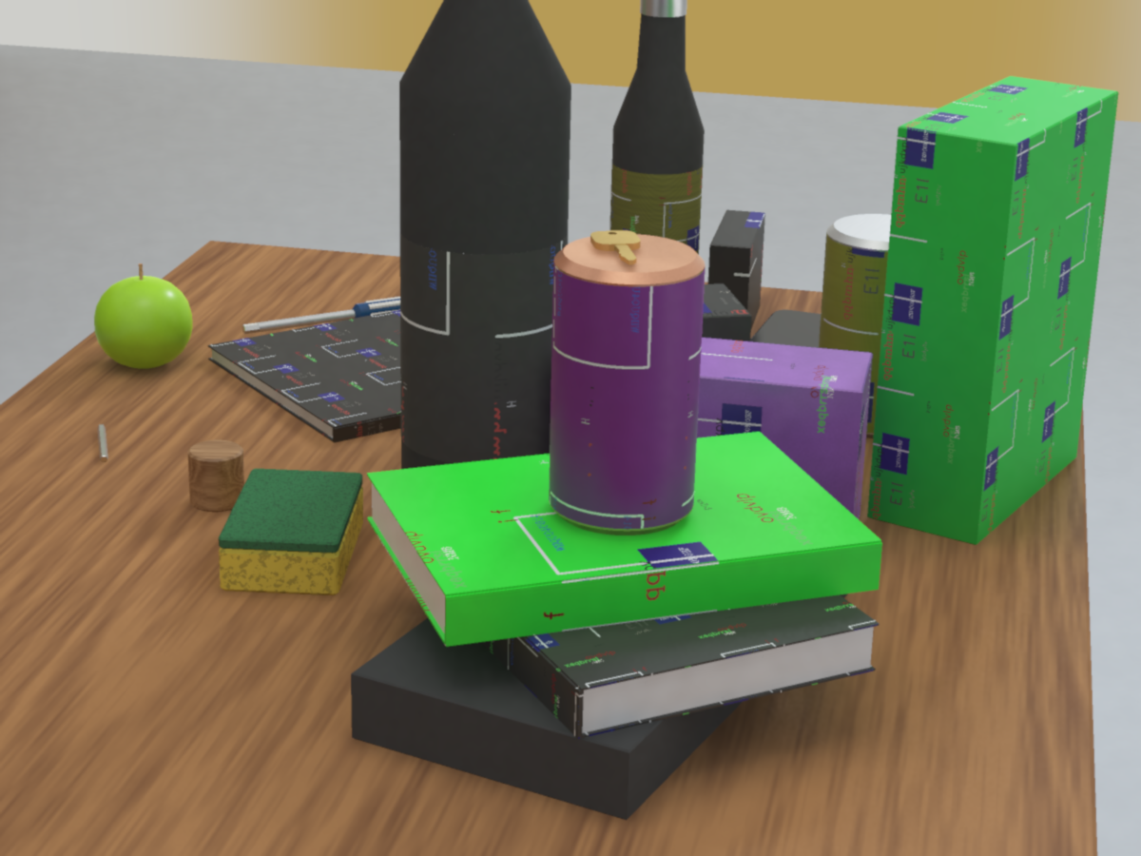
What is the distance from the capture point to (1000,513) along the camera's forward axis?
3.914 feet

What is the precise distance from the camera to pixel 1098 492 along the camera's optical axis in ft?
11.017

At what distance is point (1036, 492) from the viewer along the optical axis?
4.073ft

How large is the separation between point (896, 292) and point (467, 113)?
0.805 ft

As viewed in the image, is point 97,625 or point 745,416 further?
point 745,416

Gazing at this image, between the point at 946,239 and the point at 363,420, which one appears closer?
the point at 946,239

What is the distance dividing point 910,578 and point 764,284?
10.470 ft

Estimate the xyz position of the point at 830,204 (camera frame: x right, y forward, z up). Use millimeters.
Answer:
(573, 4850, 491)

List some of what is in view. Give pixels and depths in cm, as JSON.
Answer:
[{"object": "key", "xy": [617, 243], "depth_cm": 96.1}, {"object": "box", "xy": [739, 257], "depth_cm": 144.1}]

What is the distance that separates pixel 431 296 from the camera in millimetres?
1129

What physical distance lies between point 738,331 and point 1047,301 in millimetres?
188

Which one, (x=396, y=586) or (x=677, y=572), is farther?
(x=396, y=586)

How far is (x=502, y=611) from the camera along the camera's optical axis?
92.8cm

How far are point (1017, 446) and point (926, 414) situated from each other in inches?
2.56

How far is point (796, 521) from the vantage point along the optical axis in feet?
3.269

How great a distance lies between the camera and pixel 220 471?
3.869 feet

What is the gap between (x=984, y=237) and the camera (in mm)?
1115

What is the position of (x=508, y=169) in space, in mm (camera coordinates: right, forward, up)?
(-31, 1098, 129)
